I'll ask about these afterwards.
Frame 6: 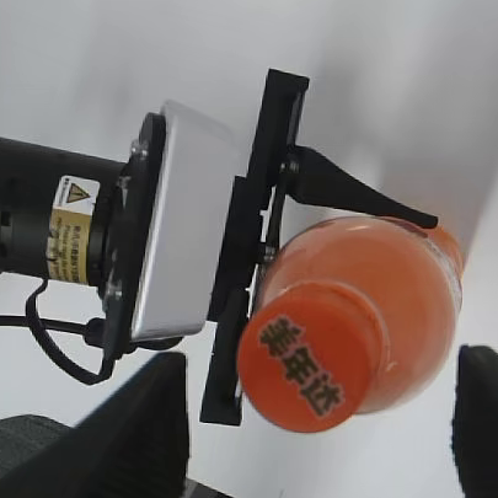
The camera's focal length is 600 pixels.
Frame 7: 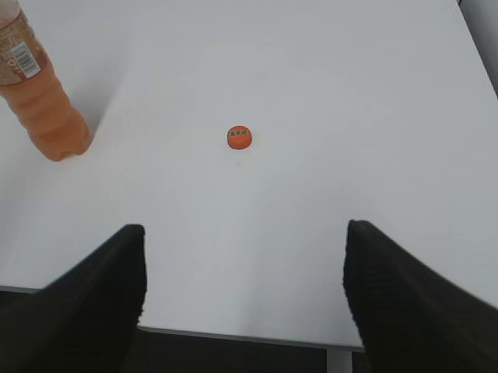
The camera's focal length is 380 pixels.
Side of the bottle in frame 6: right.
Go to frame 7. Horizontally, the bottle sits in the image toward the left.
